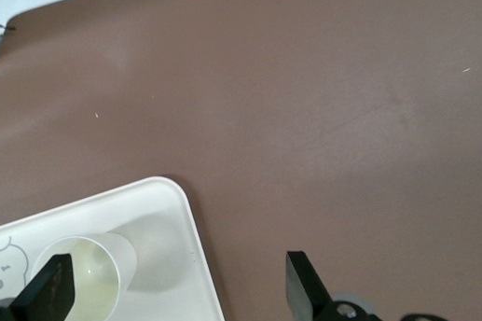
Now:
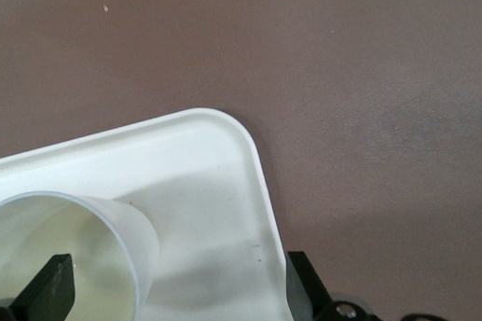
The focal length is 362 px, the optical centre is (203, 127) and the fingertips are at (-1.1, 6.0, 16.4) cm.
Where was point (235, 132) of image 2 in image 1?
[175, 189]
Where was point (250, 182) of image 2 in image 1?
[185, 217]
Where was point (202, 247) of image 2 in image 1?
[161, 256]
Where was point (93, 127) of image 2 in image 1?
[93, 190]
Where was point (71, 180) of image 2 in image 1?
[82, 222]
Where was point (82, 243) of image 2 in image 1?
[94, 259]
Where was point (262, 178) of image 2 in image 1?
[191, 215]
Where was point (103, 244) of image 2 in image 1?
[104, 258]
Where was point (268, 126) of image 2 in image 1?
[196, 182]
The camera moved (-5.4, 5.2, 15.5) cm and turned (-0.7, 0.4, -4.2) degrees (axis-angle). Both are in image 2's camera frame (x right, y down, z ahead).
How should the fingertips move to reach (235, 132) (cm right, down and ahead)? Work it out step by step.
Match in image 1: (175, 189)
Lens distortion: small
Without the rotation = (175, 189) rotated by (0.7, -0.4, 4.2) degrees = (168, 182)
Disparity in x = 168 - 235 = -67 px
Pixels from centre = 168 - 203 = -35 px
Depth = (focal length · move right - pixels from centre · move ahead) / disparity = (362 · (-5.4) - (-35) · 15.5) / (-67) = (-1954.8 - (-542.5)) / (-67) = -1412.3 / (-67) = 21.1 cm
Right of the camera = (x - centre x) · depth / focal length = (235 - 203) · 21.1 / 362 = 1.9 cm
Down from the camera = (y - centre y) · depth / focal length = (132 - 127) · 21.1 / 362 = 0.3 cm
Offset = (right, down, depth) - fingertips = (1.9, 0.3, 21.1) - (-1.1, 6.0, 16.4) = (3.0, -5.7, 4.7) cm
Would closing now pinch that exact spot? no
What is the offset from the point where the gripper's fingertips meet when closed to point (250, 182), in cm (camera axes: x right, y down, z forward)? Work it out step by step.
Match in image 1: (185, 217)
Lens distortion: small
Without the rotation = (185, 217) rotated by (0.7, -0.4, 4.2) degrees = (176, 211)
Disparity in x = 176 - 250 = -74 px
Pixels from centre = 176 - 203 = -27 px
Depth = (focal length · move right - pixels from centre · move ahead) / disparity = (362 · (-5.4) - (-27) · 15.5) / (-74) = (-1954.8 - (-418.5)) / (-74) = -1536.3 / (-74) = 20.8 cm
Right of the camera = (x - centre x) · depth / focal length = (250 - 203) · 20.8 / 362 = 2.7 cm
Down from the camera = (y - centre y) · depth / focal length = (182 - 127) · 20.8 / 362 = 3.2 cm
Offset = (right, down, depth) - fingertips = (2.7, 3.2, 20.8) - (-1.1, 6.0, 16.4) = (3.8, -2.8, 4.4) cm
Would closing now pinch that exact spot? no
